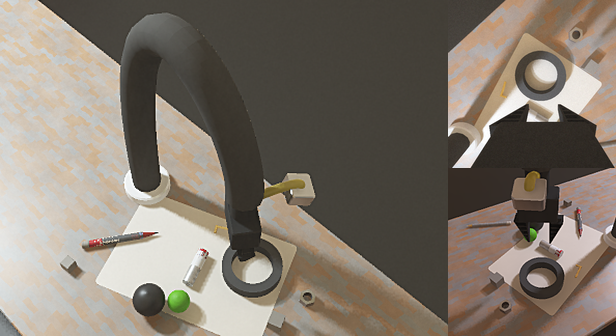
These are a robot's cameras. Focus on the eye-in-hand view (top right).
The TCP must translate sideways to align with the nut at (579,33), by 7 cm to the right.
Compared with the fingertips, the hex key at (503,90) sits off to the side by 10 cm to the left.
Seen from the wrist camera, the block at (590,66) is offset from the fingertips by 10 cm to the right.
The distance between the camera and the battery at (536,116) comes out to 28 cm.
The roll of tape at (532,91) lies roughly 9 cm from the fingertips.
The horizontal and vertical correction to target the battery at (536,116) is 2 cm to the left and 7 cm down.
